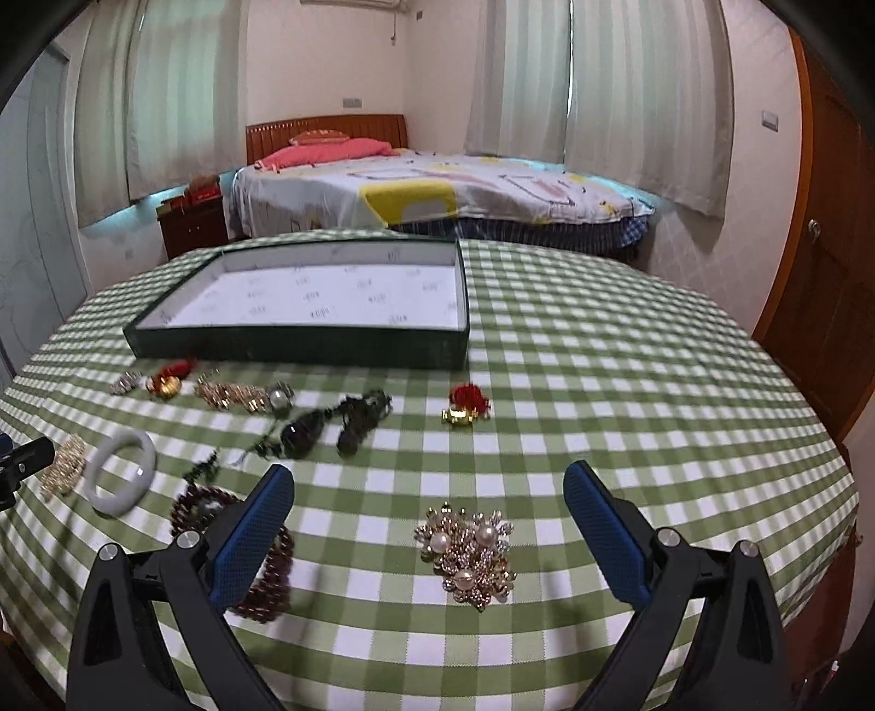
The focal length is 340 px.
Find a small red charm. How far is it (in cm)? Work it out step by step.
Location: (466, 396)
Opposite edges: (451, 391), (490, 404)
Apparent size = √((490 − 451)² + (404 − 391)²) = 41 px
Physical size ≈ 2.5 cm
Distance from the camera = focal length × physical size ÷ apparent size = 340 × 2.5 ÷ 41 = 20.7 cm
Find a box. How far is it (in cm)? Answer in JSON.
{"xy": [338, 302], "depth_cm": 32.0}
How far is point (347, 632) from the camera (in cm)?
10.5
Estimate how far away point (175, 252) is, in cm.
160.6
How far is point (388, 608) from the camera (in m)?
0.12
